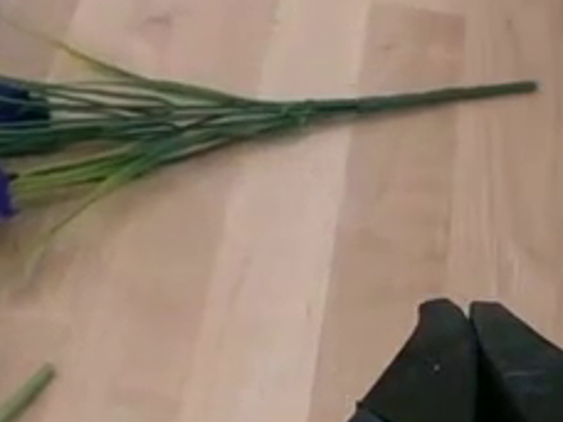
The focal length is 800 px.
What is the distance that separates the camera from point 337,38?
0.393 metres

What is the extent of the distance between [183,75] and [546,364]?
317 millimetres

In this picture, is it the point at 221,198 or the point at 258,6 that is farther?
the point at 258,6

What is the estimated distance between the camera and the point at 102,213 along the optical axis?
34.1cm

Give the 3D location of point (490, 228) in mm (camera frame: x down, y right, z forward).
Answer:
(7, 89, 334)

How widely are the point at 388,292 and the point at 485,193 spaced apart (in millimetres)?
66

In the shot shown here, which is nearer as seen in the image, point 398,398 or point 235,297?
point 398,398

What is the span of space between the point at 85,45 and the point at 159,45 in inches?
1.33

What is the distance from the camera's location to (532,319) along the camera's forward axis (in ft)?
1.022

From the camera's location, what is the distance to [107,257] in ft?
1.081

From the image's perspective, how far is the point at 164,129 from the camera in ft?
1.159

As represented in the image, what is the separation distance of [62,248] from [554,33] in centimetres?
25.6

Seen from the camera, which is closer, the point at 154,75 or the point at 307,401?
the point at 307,401

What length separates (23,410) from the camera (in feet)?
0.975

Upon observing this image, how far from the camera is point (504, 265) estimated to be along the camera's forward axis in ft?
1.066

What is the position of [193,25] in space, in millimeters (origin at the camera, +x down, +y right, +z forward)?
(-89, -41, 396)

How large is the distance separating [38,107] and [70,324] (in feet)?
0.312

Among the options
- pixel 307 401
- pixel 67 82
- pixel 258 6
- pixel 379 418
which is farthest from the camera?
pixel 258 6

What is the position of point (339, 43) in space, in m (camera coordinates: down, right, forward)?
(-0.082, 0.029, 0.391)

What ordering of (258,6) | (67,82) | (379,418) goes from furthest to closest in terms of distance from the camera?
(258,6), (67,82), (379,418)

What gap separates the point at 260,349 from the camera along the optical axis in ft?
1.008

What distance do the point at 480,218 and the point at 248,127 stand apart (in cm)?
11.0

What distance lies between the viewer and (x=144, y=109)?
358 millimetres
